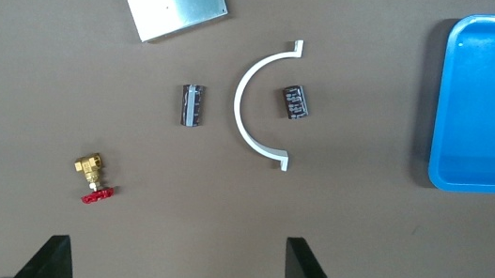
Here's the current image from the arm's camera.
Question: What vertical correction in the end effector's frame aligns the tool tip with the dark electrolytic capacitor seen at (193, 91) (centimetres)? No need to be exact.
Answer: 7 up

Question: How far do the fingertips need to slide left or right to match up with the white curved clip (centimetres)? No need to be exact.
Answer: 13 to the right

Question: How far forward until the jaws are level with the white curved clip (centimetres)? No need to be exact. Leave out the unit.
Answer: 40

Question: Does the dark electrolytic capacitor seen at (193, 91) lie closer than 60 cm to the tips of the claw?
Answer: Yes.

